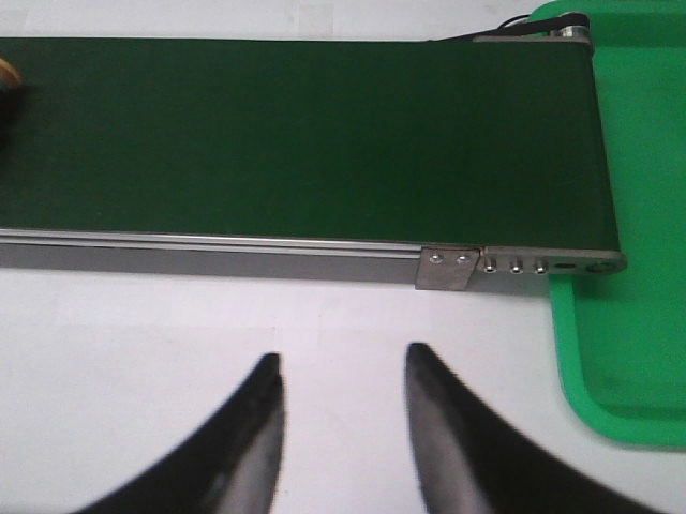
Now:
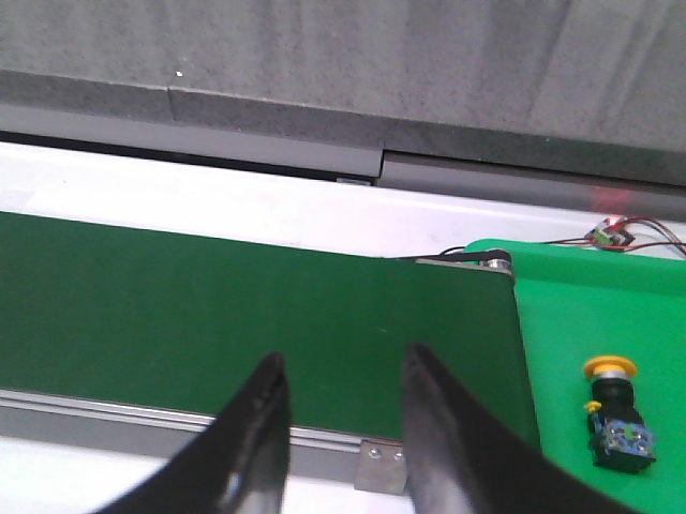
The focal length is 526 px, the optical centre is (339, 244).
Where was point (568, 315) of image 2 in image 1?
[651, 85]
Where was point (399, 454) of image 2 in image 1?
[462, 257]
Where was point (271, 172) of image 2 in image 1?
out of view
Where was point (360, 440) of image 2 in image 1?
[420, 247]
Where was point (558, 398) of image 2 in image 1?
[634, 182]
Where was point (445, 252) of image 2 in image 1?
[505, 24]
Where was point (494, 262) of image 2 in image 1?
[568, 30]
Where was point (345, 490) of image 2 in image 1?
[406, 291]
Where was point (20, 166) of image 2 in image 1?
out of view
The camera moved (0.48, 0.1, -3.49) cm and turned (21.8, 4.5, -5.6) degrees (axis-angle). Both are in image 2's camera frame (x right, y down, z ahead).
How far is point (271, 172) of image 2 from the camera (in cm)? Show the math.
Same point in image 1: out of view, so can't triangulate
Estimated depth ≈ 60.9 cm
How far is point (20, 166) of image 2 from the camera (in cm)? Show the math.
Same point in image 1: out of view, so can't triangulate
Estimated depth ≈ 57.9 cm
